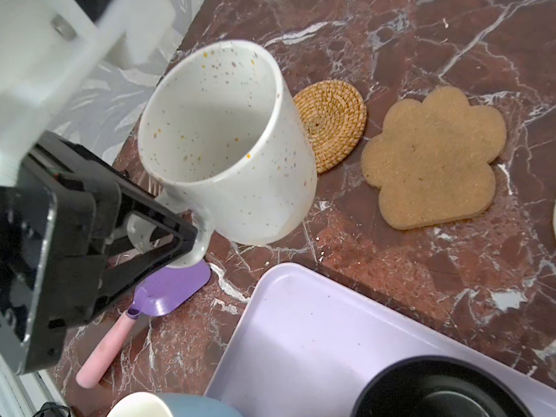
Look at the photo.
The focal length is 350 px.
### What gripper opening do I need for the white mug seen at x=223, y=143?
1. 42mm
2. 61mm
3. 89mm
3

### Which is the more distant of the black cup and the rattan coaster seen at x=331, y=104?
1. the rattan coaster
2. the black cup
1

